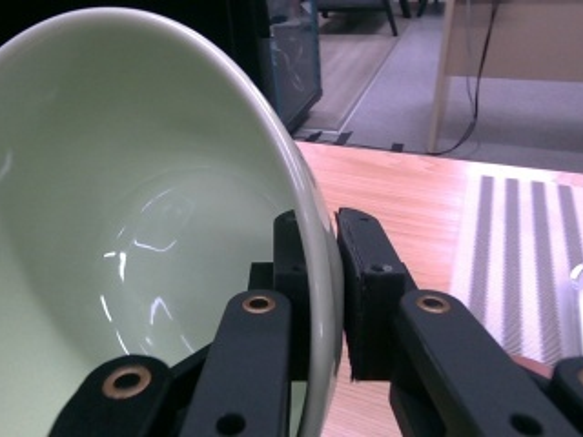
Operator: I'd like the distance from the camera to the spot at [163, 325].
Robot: About 16.9 centimetres.
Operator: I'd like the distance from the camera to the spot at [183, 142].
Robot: About 15.8 centimetres.
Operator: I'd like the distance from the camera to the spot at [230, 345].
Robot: About 6.3 centimetres.
